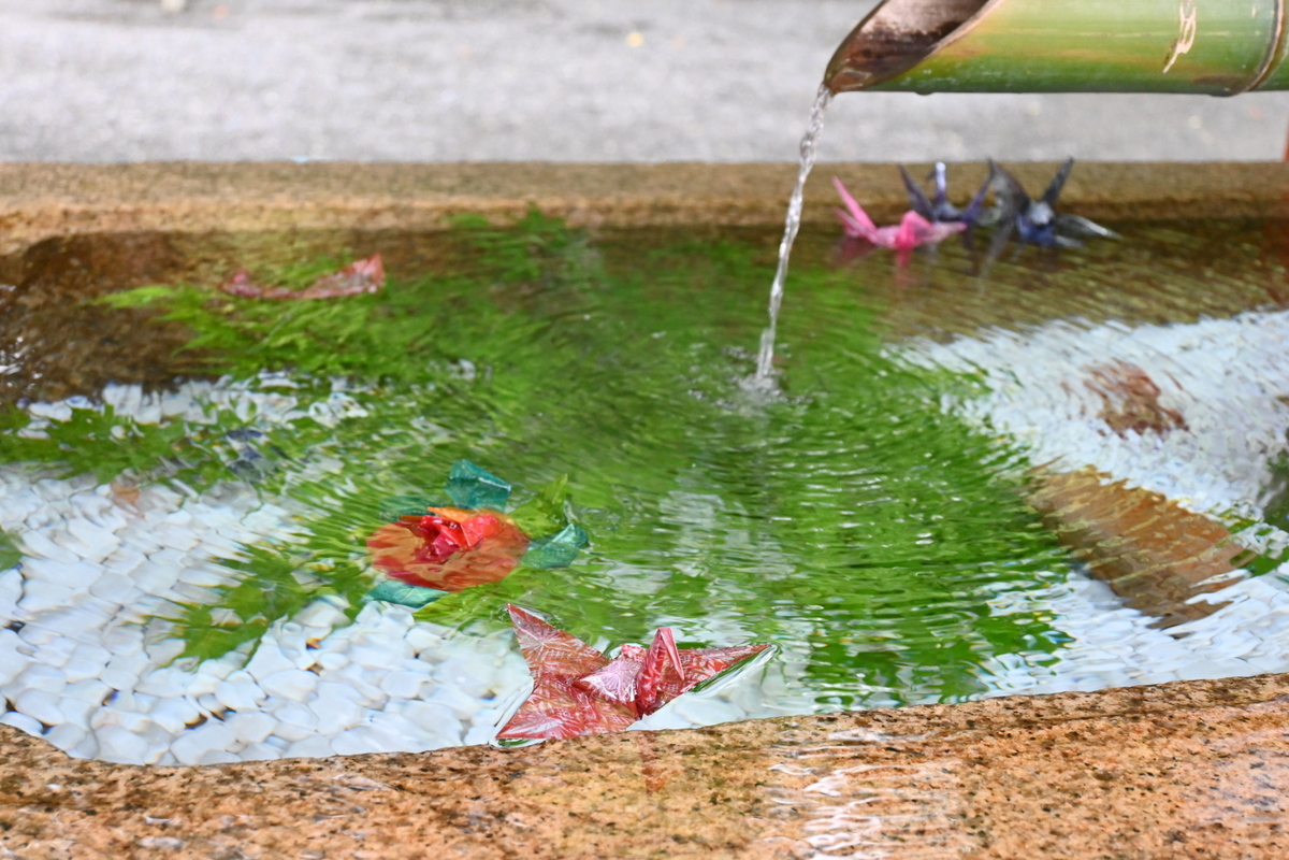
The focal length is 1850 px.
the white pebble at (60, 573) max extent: 37 millimetres.
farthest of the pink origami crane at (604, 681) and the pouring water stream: The pouring water stream.
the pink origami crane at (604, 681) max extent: 120 millimetres.
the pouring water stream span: 190 millimetres.
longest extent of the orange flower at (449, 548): 78 millimetres.
